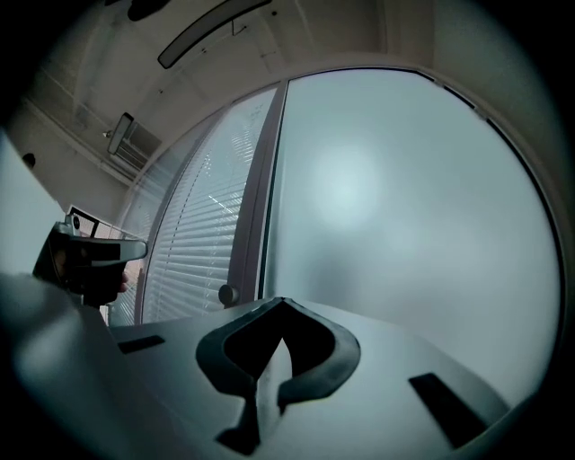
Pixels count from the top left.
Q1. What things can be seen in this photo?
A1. Frosted panel, slatted blinds, dark frame post, ceiling lights, gripper parts

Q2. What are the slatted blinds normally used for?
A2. Blocking light and giving privacy

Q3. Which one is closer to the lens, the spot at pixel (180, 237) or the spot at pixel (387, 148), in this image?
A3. spot at pixel (387, 148)

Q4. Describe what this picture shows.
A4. A fisheye view from a gripper looks up past its pale body at a large frosted panel, windows with slatted blinds, and a ceiling with hanging lights.

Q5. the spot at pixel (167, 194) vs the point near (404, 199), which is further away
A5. spot at pixel (167, 194)

